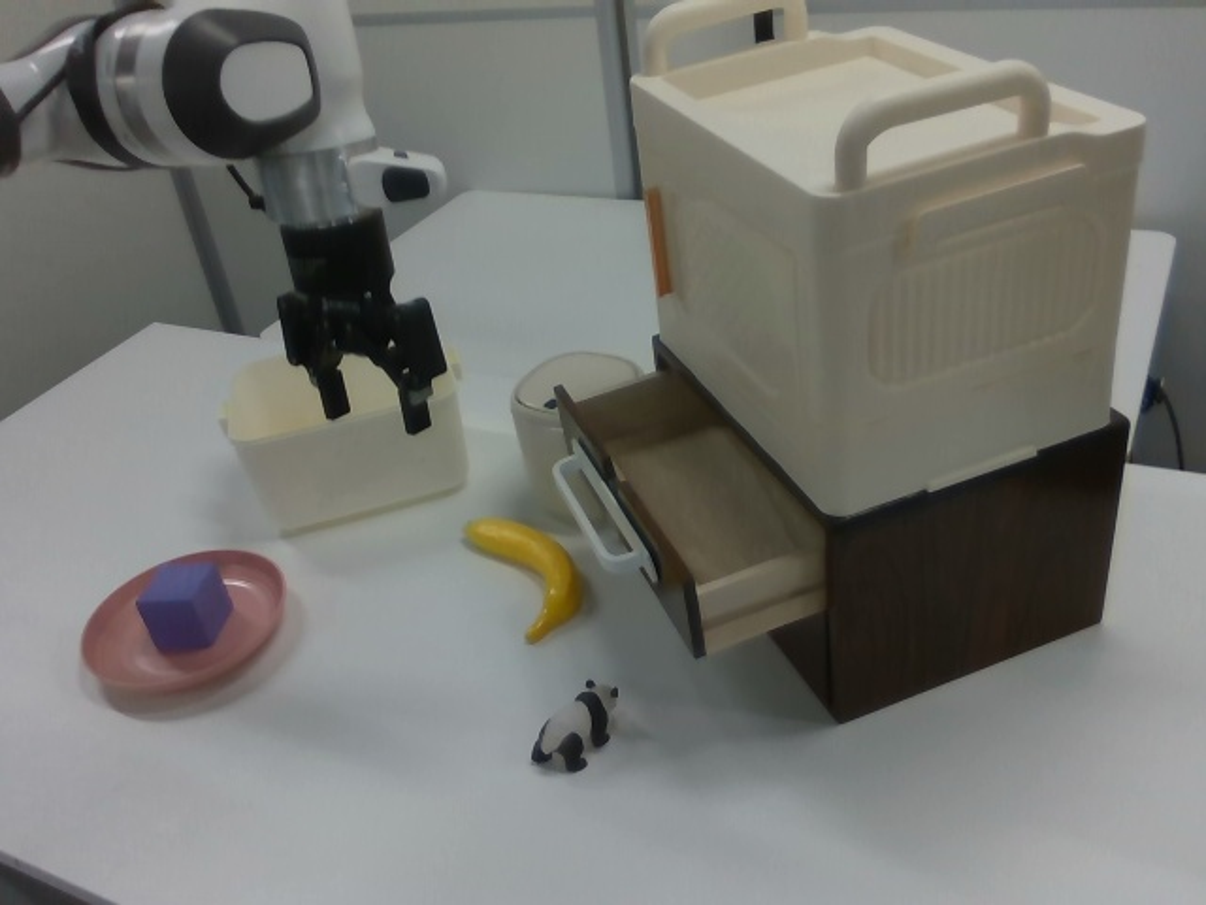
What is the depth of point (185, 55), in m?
0.68
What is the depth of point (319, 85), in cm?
76.3
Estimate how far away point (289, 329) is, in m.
0.90
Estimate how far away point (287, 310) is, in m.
0.90
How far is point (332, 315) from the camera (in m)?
0.86
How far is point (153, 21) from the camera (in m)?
0.70
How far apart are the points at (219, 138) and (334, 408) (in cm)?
27.3
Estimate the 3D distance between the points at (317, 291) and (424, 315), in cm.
7.8
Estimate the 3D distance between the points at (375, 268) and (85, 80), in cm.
22.0
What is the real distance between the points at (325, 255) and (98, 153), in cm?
15.7
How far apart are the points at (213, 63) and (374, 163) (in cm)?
13.9
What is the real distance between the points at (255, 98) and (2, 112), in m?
0.15
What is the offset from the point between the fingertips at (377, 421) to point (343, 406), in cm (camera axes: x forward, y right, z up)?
2.6, -3.3, 1.3
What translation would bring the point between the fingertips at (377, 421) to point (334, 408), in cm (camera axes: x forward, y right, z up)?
1.9, -3.9, 1.1
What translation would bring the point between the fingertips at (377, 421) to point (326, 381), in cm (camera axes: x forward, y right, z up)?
0.8, -4.2, 3.2
